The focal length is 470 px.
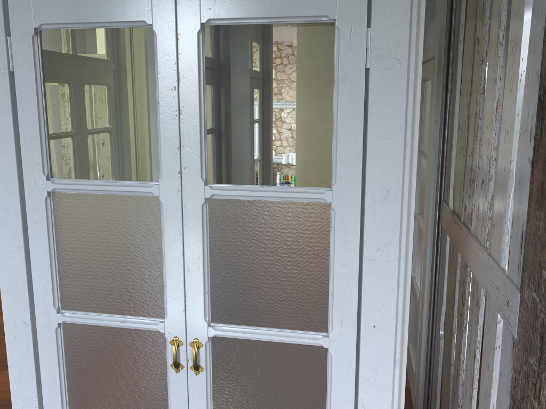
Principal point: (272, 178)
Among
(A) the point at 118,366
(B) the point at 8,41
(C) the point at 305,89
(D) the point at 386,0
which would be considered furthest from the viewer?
(A) the point at 118,366

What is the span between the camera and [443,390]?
6.84ft

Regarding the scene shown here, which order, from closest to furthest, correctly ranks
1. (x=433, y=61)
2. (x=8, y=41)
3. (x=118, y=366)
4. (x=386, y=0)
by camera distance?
(x=386, y=0)
(x=8, y=41)
(x=118, y=366)
(x=433, y=61)

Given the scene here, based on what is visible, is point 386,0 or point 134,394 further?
point 134,394

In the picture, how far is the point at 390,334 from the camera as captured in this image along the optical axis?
51.7 inches

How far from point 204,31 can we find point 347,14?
389mm

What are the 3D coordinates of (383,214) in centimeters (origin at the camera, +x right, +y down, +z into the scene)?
(29, 10, 126)

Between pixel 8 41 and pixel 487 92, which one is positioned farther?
pixel 487 92

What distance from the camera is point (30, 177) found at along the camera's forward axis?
1.45 metres

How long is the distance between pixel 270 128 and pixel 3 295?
1.02 metres

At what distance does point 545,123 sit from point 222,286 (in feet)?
3.10

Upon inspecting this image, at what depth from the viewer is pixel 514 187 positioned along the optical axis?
1.23 m

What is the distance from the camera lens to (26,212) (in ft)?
4.82

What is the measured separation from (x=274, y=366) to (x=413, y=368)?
6.03ft

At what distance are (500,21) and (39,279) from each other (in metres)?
1.63

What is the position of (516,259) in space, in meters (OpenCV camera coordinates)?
(0.62, 0.21, 1.20)

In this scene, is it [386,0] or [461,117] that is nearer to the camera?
[386,0]

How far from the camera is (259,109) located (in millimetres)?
1302

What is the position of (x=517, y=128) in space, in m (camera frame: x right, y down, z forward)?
(0.65, -0.13, 1.25)

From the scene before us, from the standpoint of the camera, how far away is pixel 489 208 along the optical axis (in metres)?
1.48

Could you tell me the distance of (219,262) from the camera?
4.59ft

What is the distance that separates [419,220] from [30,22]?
7.67 feet

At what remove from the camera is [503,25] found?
1396mm
